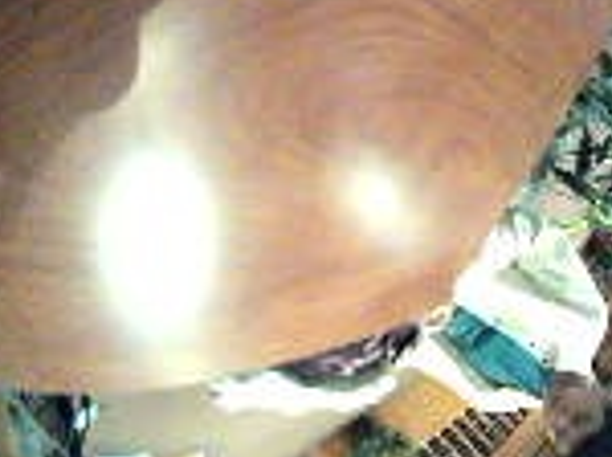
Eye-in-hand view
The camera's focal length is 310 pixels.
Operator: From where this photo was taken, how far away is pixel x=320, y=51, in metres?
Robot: 0.106 m.
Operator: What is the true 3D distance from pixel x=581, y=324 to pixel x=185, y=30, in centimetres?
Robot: 83.0 cm.
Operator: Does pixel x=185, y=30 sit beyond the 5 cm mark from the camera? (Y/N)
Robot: Y.
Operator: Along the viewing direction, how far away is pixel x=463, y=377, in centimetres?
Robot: 72.1 cm.
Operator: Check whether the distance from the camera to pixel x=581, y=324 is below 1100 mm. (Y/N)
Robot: Y.
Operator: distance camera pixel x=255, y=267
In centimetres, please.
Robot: 17.1 cm.
